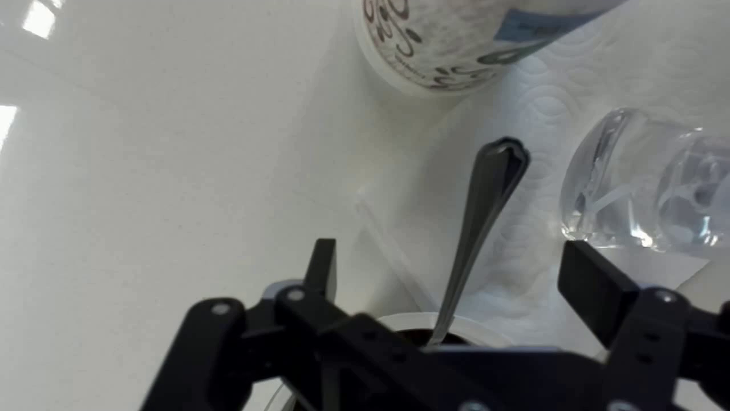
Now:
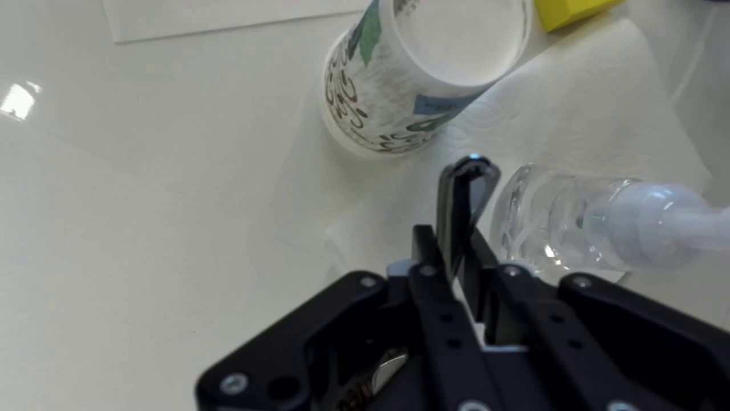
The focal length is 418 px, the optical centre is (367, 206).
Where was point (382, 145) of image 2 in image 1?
[436, 80]
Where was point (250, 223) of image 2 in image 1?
[266, 174]
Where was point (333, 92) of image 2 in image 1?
[374, 4]
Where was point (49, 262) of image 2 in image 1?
[32, 214]
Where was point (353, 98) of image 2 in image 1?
[403, 13]
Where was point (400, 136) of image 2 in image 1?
[464, 69]
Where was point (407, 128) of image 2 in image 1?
[478, 59]
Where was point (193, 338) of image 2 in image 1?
hidden
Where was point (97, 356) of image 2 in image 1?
[98, 320]
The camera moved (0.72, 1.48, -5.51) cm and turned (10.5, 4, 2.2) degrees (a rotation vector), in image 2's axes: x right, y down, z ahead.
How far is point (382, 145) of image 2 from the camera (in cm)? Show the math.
Match in image 1: (436, 80)
Lens distortion: small
Without the rotation = (436, 80) rotated by (-10.5, -4, -2.2) degrees = (401, 159)
Disparity in x = 401 − 382 = 19 px
Pixels from centre = 401 − 367 = 34 px
Depth = (focal length × move right − pixels from centre × move ahead) ÷ disparity = (418 × 0.72 − 34 × (-5.51)) ÷ 19 = (300.96 − (-187.34)) ÷ 19 = 488.3 ÷ 19 = 25.7 cm
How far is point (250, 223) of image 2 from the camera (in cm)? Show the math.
Match in image 1: (266, 174)
Lens distortion: small
Without the rotation = (266, 174) rotated by (-10.5, -4, -2.2) degrees = (234, 256)
Disparity in y = 256 − 223 = 33 px
Pixels from centre = 256 − 206 = 50 px
Depth = (focal length × move down − pixels from centre × move ahead) ÷ disparity = (418 × 1.48 − 50 × (-5.51)) ÷ 33 = (618.64 − (-275.5)) ÷ 33 = 894.14 ÷ 33 = 27.1 cm
